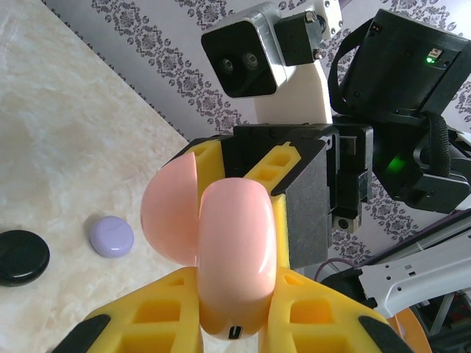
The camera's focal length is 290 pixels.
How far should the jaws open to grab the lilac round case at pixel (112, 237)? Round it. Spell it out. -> Five centimetres.
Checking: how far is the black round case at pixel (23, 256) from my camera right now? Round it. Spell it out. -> Twenty-four centimetres.
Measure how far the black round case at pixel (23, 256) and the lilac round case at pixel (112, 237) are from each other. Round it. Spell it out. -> Nine centimetres.
